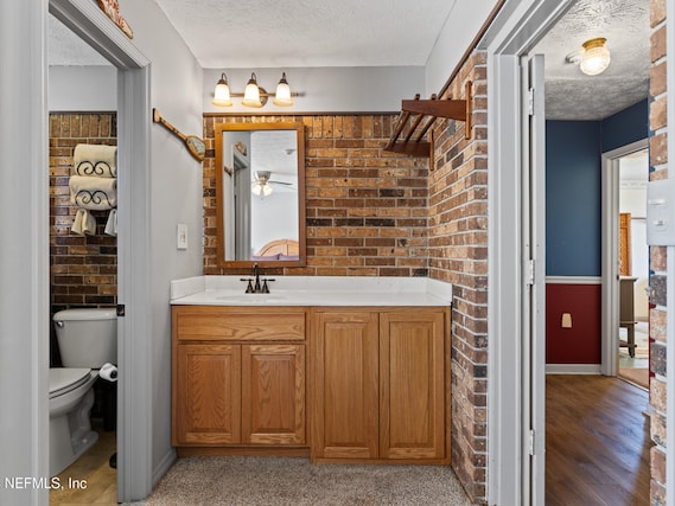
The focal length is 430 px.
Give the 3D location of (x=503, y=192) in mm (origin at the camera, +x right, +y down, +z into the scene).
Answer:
(695, -253, 1781)

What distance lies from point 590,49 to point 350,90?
4.73 feet

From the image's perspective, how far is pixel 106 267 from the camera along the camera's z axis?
9.17ft

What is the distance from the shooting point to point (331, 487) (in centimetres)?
207

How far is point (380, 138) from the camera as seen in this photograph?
286cm

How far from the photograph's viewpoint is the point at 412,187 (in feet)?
9.35

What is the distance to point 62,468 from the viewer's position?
88.1 inches

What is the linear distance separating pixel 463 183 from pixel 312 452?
1597 millimetres

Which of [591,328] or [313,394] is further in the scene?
[591,328]

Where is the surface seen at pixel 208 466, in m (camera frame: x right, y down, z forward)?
(-0.69, 1.14, 2.27)

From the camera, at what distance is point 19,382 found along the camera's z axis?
46.3 inches

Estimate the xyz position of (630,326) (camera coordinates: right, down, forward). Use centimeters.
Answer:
(317, 80, 460)

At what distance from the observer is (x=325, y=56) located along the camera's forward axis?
2.72 m

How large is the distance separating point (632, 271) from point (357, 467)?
285 inches

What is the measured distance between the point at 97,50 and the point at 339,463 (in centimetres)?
228

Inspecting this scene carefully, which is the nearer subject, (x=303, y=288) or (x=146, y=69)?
(x=146, y=69)

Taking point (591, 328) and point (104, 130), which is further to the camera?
point (591, 328)

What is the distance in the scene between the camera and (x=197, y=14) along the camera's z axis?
223 cm

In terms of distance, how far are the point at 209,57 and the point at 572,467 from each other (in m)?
3.19

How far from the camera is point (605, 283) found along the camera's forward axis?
12.8 ft

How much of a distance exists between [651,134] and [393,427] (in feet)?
5.93

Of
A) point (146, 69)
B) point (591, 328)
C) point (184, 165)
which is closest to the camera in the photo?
point (146, 69)

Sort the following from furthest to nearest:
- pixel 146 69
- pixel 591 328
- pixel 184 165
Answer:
pixel 591 328 > pixel 184 165 > pixel 146 69
